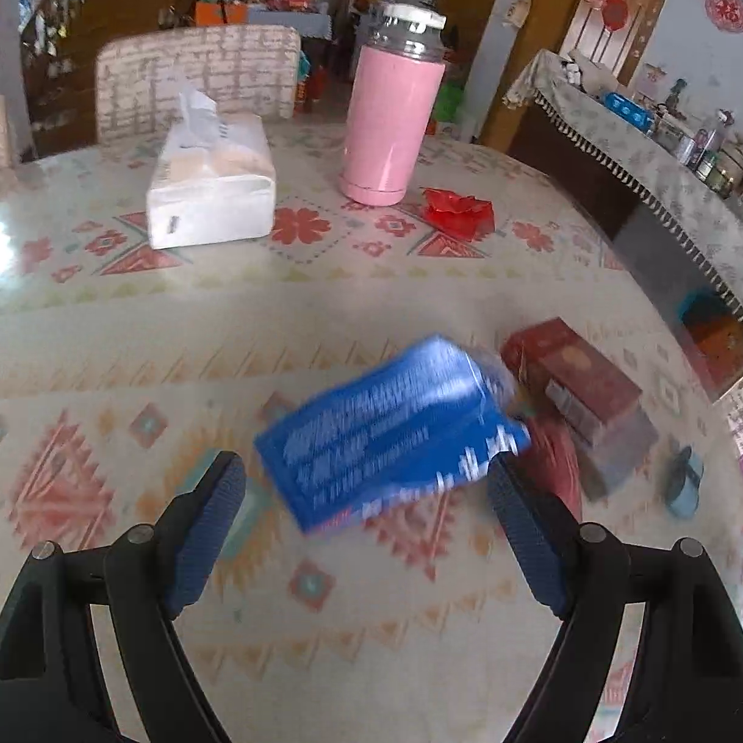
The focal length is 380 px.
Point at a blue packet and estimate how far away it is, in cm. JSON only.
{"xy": [422, 424], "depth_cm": 15.3}
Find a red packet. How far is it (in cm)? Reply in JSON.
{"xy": [462, 218], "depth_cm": 31.8}
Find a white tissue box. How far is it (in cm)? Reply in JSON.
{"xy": [215, 193], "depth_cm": 22.3}
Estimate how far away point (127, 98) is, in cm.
48.4
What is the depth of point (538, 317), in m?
0.284
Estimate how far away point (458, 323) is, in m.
0.259
